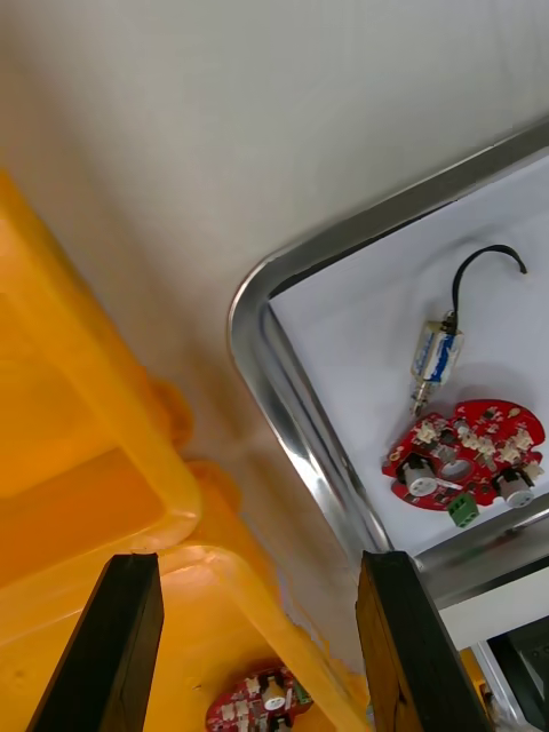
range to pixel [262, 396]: 21 cm
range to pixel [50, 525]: 21 cm
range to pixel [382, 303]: 23 cm
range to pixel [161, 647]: 32 cm
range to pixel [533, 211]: 21 cm
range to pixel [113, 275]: 21 cm
